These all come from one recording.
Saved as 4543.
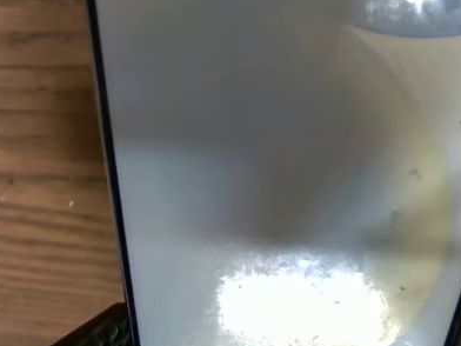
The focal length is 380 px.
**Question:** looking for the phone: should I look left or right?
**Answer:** right

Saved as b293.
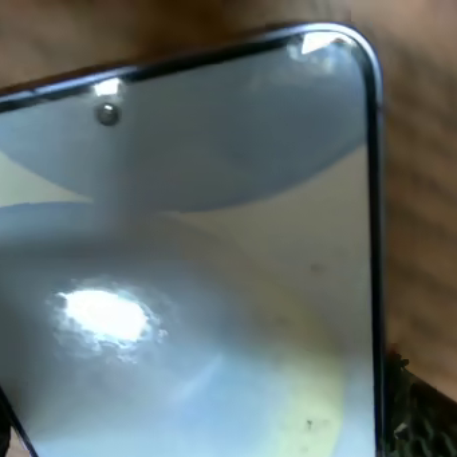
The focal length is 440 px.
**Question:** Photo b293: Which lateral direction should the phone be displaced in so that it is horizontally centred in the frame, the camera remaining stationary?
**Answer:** right

